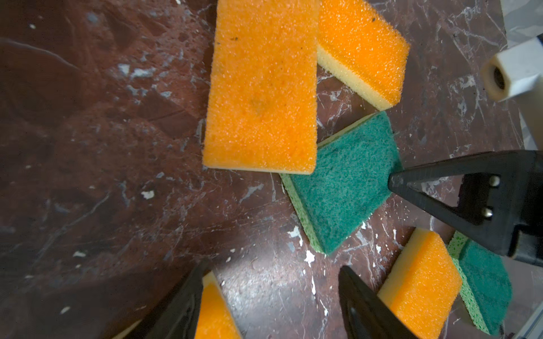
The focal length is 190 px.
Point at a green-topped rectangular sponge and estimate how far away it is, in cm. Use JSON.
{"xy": [336, 197], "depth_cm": 15.0}
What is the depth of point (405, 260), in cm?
19.5
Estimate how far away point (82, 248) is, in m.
0.103
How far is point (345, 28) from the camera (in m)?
0.170
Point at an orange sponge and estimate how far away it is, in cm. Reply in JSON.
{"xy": [261, 125], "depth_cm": 12.0}
